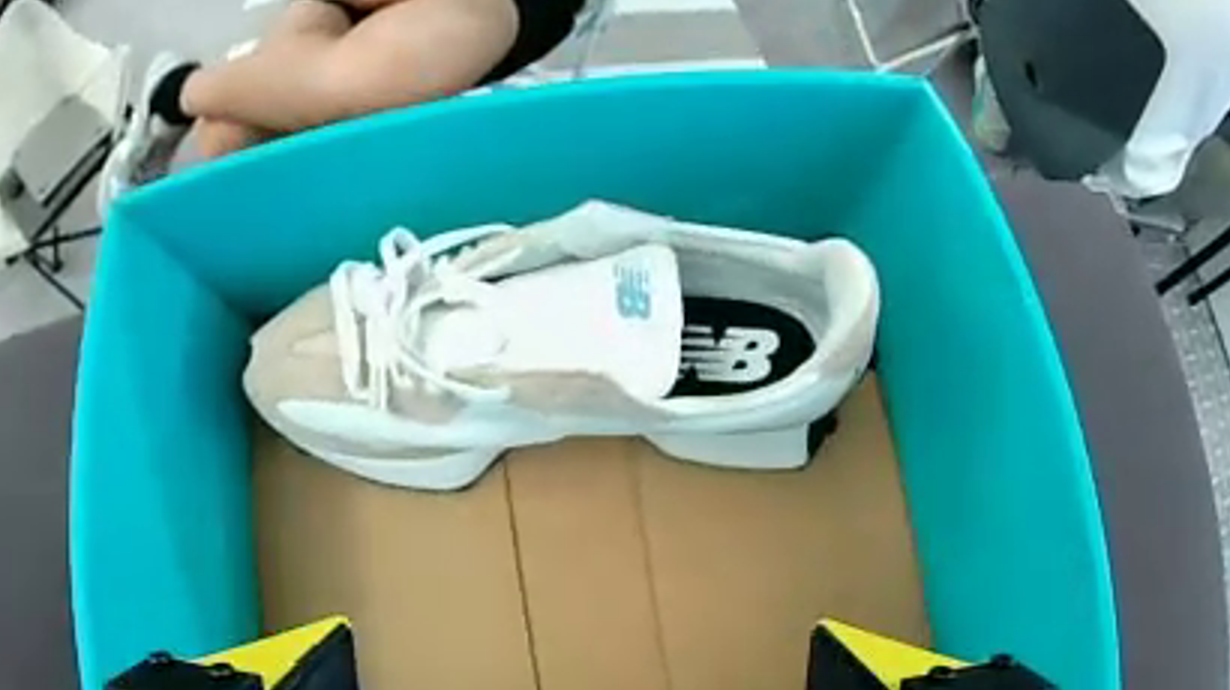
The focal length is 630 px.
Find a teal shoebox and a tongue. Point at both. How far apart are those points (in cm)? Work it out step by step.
Teal shoebox: at (811, 157), depth ≈ 27.8 cm
Tongue: at (604, 316), depth ≈ 23.4 cm
Gap across the image ≈ 13.5 cm
Depth gap = 27.8 − 23.4 = 4.4 cm
Straight-line distance = √(gap across the image² + depth gap²) = √(13.5² + 4.4²) = 14.2 cm
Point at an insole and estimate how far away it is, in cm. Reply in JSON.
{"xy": [742, 346], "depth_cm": 28.8}
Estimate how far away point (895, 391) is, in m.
0.312
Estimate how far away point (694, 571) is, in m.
0.301
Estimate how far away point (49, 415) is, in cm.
33.1
